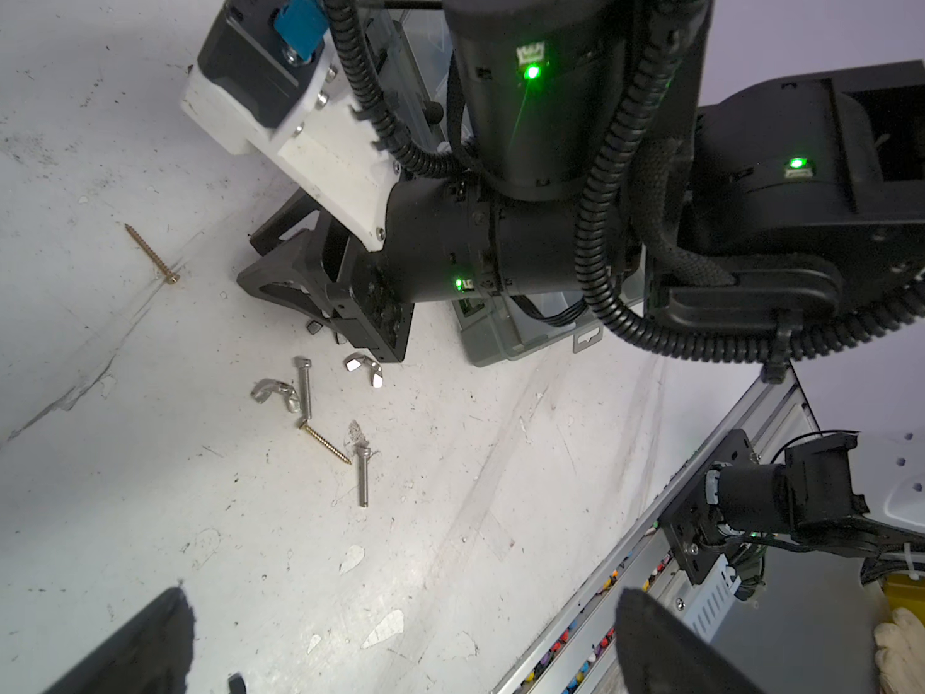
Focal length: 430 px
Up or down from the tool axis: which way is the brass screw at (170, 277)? You'd move up.
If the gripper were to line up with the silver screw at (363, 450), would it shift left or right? left
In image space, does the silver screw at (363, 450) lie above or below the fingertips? In the photo, the silver screw at (363, 450) is above the fingertips.
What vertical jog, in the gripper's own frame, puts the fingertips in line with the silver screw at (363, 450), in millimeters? Move 80 millimeters down.
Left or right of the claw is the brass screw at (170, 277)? left
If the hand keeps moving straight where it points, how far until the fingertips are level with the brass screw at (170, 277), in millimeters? Around 183 millimeters to go.
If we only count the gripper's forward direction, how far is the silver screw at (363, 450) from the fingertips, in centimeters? The silver screw at (363, 450) is 16.7 centimeters ahead.
